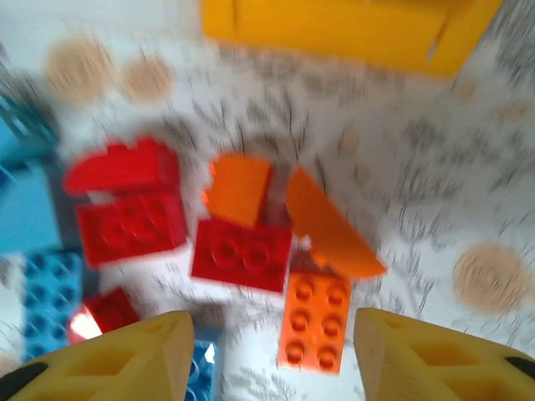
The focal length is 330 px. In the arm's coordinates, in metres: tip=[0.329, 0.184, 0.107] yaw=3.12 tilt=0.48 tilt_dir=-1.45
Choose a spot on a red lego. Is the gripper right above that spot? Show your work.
Red lego: at (235, 254)
Where the gripper would land: (281, 277)
Offset right in the picture ~ -0.023 m
Offset up in the picture ~ 0.011 m
Picture right, in the arm's axes = (cos(yaw), sin(yaw)) = (cos(3.12), sin(3.12)) = (-1.000, 0.022)
Picture up, in the arm's axes = (-sin(yaw), cos(yaw)) = (-0.022, -1.000)
Move = offset right * picture right + offset up * picture up = -0.023 * (-1.000, 0.022) + 0.011 * (-0.022, -1.000) = (0.023, -0.012) m
Goal = tip + move = (0.329, 0.184) + (0.023, -0.012) = (0.352, 0.172) m
Length of the move = sqrt(0.023**2 + (-0.012)**2) = 0.026 m
Lined up (within 0.02 m)? 0.026 >= 0.02, so no
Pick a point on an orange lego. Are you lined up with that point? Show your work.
Orange lego: at (338, 246)
Where the gripper would land: (281, 277)
Offset right in the picture ~ 0.027 m
Offset up in the picture ~ 0.016 m
Picture right, in the arm's axes = (cos(yaw), sin(yaw)) = (cos(3.12), sin(3.12)) = (-1.000, 0.022)
Picture up, in the arm's axes = (-sin(yaw), cos(yaw)) = (-0.022, -1.000)
Move = offset right * picture right + offset up * picture up = 0.027 * (-1.000, 0.022) + 0.016 * (-0.022, -1.000) = (-0.027, -0.015) m
Goal = tip + move = (0.329, 0.184) + (-0.027, -0.015) = (0.302, 0.169) m
Length of the move = sqrt((-0.027)**2 + (-0.015)**2) = 0.031 m
Lined up (within 0.02 m)? 0.031 >= 0.02, so no
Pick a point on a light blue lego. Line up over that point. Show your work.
Light blue lego: at (53, 300)
Where the gripper would land: (281, 277)
Offset right in the picture ~ -0.119 m
Offset up in the picture ~ -0.013 m
Picture right, in the arm's axes = (cos(yaw), sin(yaw)) = (cos(3.12), sin(3.12)) = (-1.000, 0.022)
Picture up, in the arm's axes = (-sin(yaw), cos(yaw)) = (-0.022, -1.000)
Move = offset right * picture right + offset up * picture up = -0.119 * (-1.000, 0.022) + (-0.013) * (-0.022, -1.000) = (0.119, 0.010) m
Goal = tip + move = (0.329, 0.184) + (0.119, 0.010) = (0.448, 0.194) m
Length of the move = sqrt(0.119**2 + 0.010**2) = 0.119 m
Lined up to begin with (within 0.02 m)? 0.119 >= 0.02, so no
